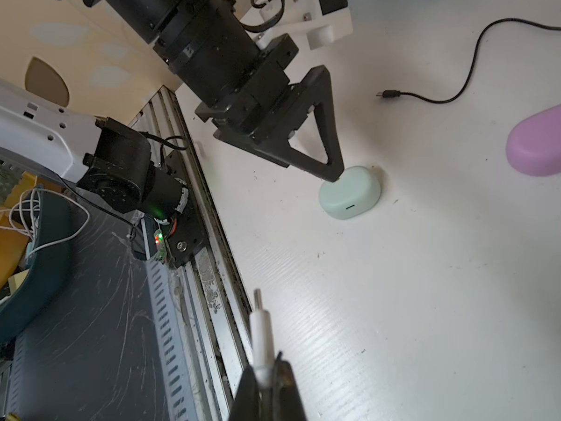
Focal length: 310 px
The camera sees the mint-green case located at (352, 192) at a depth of 30.7 cm.
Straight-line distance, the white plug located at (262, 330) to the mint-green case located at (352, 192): 23.1 cm.
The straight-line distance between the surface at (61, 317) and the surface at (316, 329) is 49.4 cm.
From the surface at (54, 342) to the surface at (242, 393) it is 60.8 cm.
